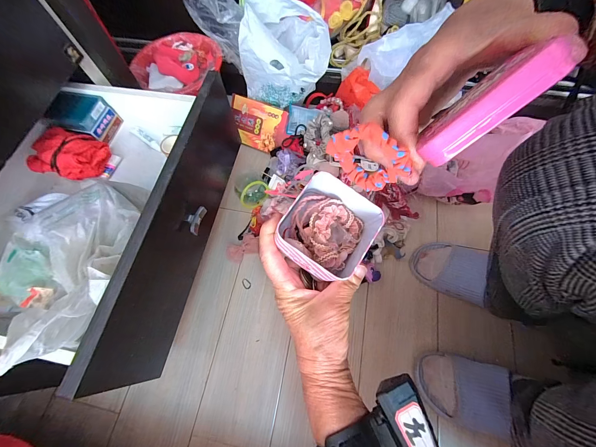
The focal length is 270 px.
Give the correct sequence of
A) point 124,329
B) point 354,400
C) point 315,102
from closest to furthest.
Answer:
1. point 354,400
2. point 124,329
3. point 315,102

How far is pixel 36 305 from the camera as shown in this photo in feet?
0.993

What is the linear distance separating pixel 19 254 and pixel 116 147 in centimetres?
22.7

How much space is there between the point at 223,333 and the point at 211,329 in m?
0.022

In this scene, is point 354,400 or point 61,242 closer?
point 354,400

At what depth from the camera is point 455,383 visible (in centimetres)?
41.9

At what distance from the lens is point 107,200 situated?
1.079ft

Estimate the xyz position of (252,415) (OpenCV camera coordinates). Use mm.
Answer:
(-77, 322, 446)

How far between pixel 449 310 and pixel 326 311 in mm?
373

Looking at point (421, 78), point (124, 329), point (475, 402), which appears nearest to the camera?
point (421, 78)

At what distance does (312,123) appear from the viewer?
54.6 centimetres

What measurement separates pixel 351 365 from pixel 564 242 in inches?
15.37

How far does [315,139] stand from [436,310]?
1.323 ft

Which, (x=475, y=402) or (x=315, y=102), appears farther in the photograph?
(x=315, y=102)

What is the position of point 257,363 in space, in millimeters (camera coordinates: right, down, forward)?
(-73, 249, 474)

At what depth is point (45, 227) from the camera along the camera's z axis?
0.307 m

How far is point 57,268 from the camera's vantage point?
0.951 feet

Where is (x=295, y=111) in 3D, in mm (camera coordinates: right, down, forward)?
(-6, -249, 590)

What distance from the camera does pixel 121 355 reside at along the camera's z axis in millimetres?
438

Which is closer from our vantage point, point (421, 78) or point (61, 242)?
point (421, 78)

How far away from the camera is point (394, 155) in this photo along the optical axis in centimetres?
16.5

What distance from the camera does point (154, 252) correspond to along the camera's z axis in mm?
518

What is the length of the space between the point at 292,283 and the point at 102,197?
26.5 cm
